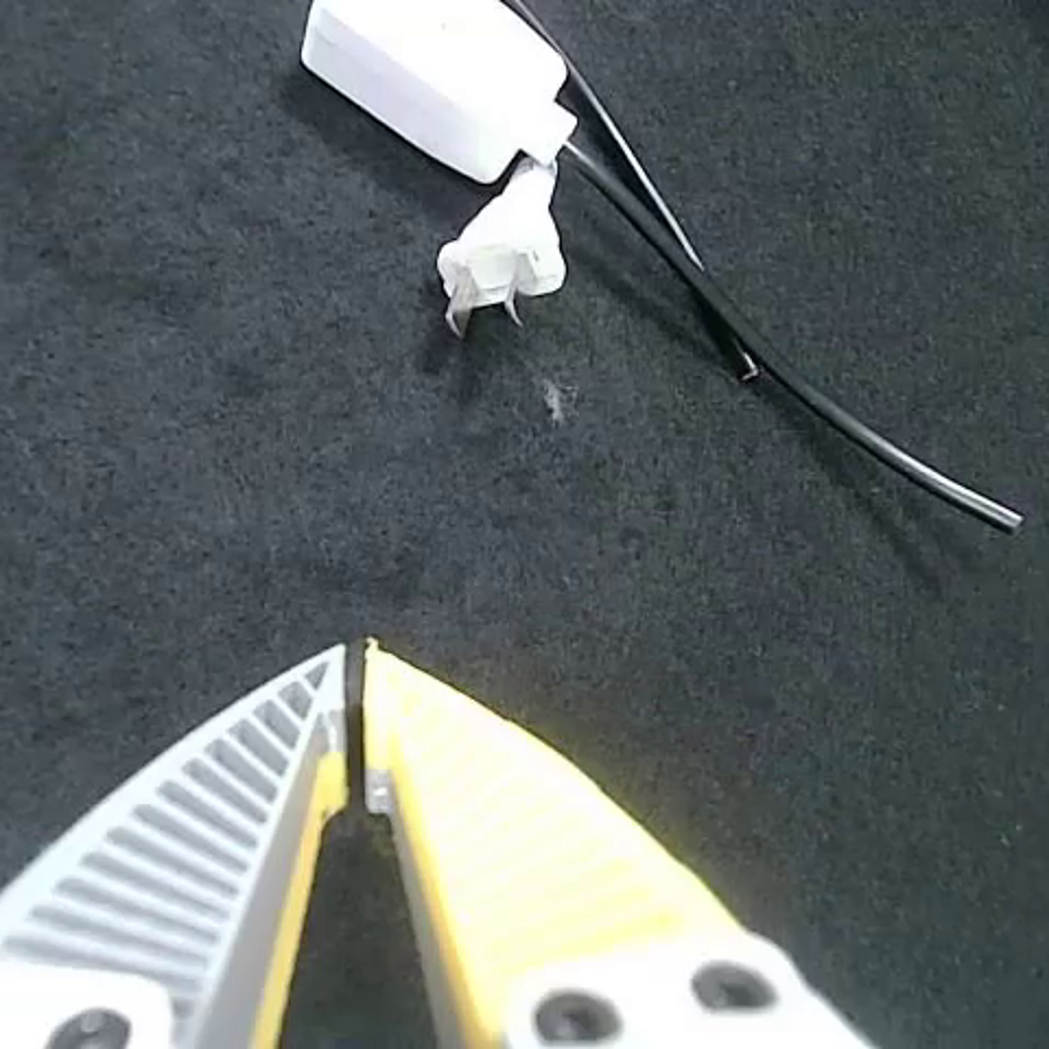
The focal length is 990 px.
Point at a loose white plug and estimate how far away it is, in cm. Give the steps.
Position in the image: (501, 261)
Edges: (440, 253), (558, 241)
Apparent size = sqrt((558 - 440)^2 + (253 - 241)^2) = 119 px
Real size: about 2.3 cm
Depth = focal length * real size / apparent size = 990 * 2.3 / 119 = 19.1 cm
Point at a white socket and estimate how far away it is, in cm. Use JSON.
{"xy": [433, 86], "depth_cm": 19.7}
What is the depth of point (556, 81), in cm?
20.6
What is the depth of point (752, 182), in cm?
24.7
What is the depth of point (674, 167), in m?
0.239
